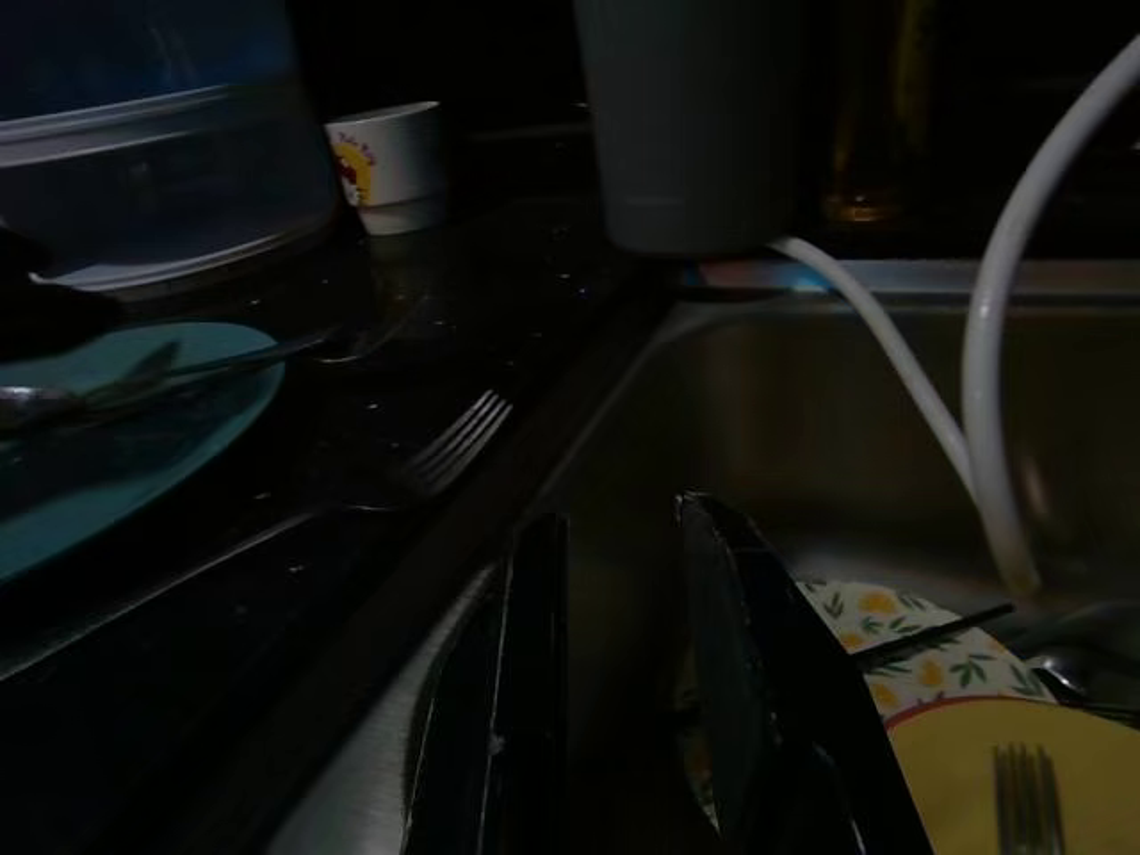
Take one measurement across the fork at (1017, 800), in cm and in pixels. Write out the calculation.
Physical span ~ 2.3 cm
Opposite edges: (996, 803), (1056, 797)
Span in the image = sqrt((1056 - 996)**2 + (803 - 797)**2) = 60 px
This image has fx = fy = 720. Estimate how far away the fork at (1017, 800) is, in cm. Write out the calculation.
Depth = focal length * physical span / span in the image = 720 * 2.3 / 60 = 27.6 cm
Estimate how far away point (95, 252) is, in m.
0.486
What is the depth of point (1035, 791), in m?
0.282
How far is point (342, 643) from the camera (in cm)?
19.5
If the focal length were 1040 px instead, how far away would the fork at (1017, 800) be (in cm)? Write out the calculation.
Depth = focal length * physical span / span in the image = 1040 * 2.3 / 60 = 39.9 cm
